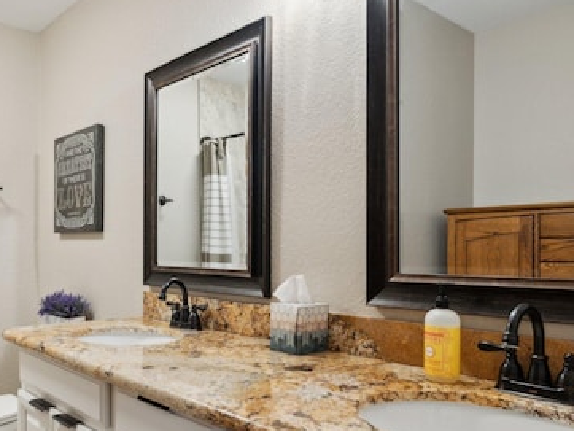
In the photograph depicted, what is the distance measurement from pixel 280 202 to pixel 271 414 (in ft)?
2.88

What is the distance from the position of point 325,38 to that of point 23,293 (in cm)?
236

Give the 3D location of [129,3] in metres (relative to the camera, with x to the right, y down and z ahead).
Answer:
(-0.72, -0.96, 2.40)

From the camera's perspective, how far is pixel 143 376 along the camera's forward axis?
1140 mm

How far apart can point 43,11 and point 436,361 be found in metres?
2.75

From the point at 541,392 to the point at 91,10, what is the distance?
101 inches

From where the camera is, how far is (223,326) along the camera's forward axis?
1808 millimetres

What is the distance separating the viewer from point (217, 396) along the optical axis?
0.99m

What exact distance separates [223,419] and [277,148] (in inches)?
38.4

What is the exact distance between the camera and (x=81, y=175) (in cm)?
261

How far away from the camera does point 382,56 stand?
4.69ft

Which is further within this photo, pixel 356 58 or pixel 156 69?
pixel 156 69

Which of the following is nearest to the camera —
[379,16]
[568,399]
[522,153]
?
[568,399]

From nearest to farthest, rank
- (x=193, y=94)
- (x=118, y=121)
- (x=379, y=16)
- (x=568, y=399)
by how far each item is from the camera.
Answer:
(x=568, y=399)
(x=379, y=16)
(x=193, y=94)
(x=118, y=121)

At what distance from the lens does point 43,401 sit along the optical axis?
157 centimetres

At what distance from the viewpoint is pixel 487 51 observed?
127 centimetres

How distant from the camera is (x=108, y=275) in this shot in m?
2.43

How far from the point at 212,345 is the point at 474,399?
2.45 ft

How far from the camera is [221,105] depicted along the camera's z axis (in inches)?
73.9

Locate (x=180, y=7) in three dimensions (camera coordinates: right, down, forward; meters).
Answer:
(-0.42, -0.82, 2.11)

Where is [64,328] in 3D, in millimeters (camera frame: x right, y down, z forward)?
(-794, 403, 1804)

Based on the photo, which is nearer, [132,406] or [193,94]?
[132,406]

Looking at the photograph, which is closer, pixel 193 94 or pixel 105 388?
pixel 105 388
